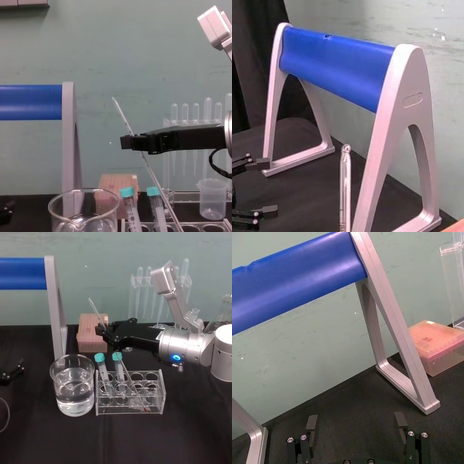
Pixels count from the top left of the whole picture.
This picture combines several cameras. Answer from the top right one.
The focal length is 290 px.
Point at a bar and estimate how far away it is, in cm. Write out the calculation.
Pixel: (338, 67)
Edges: (324, 89), (339, 36)
Size in pixels = sqrt((339 - 324)**2 + (89 - 36)**2) = 55 px
True size ~ 7.1 cm
Depth = focal length * true size / size in pixels = 290 * 7.1 / 55 = 37.4 cm
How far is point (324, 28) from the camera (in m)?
1.066
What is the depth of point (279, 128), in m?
0.767
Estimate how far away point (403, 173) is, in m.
0.953
